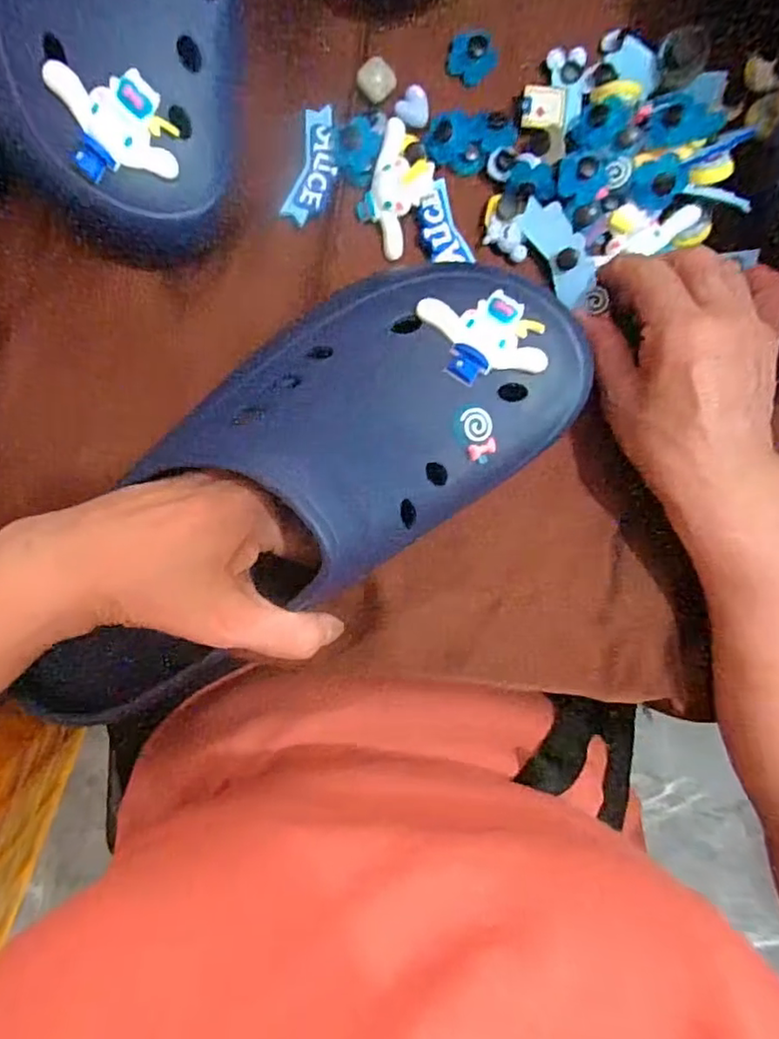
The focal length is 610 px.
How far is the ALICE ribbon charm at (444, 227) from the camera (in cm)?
31.7
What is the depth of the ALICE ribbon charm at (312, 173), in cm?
31.6
